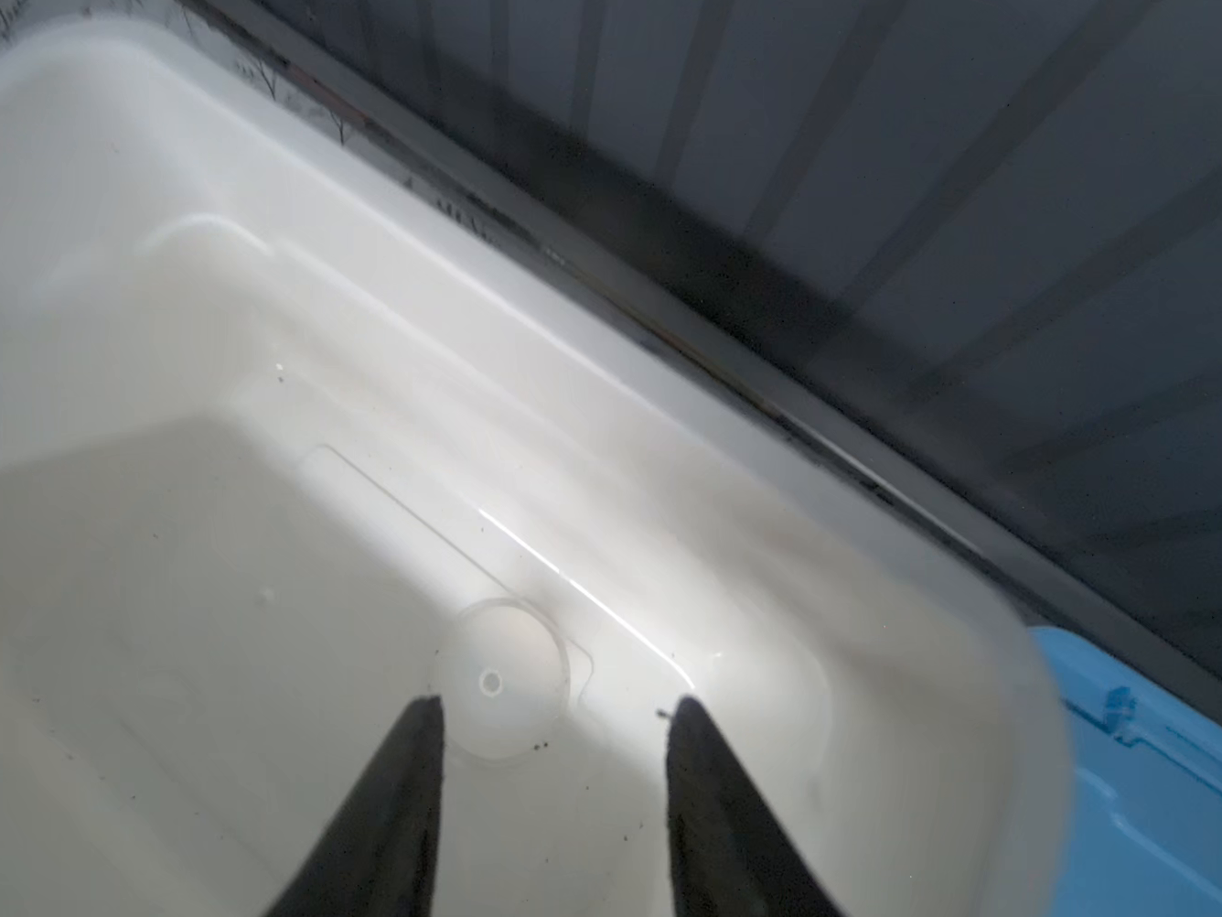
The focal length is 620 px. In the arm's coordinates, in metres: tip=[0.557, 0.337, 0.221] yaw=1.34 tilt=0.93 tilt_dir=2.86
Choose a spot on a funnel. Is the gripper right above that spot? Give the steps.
Funnel: at (498, 680)
Spot straight below the gripper: (514, 715)
Error right in the image ≈ -0.007 m
Error up in the image ≈ 0.014 m
Image right, in the arm's axes = (cos(yaw), sin(yaw)) = (cos(1.34), sin(1.34)) = (0.229, 0.973)
Image up, in the arm's axes = (-sin(yaw), cos(yaw)) = (-0.973, 0.229)
Move = error right · image right + error up · image up = -0.007 · (0.229, 0.973) + 0.014 · (-0.973, 0.229) = (-0.015, -0.004) m
Target = tip + move = (0.557, 0.337) + (-0.015, -0.004) = (0.542, 0.333) m
Length of the move = √((-0.015)² + (-0.004)²) = 0.016 m
Lined up (within 0.02 m)? 0.016 < 0.02, so yes
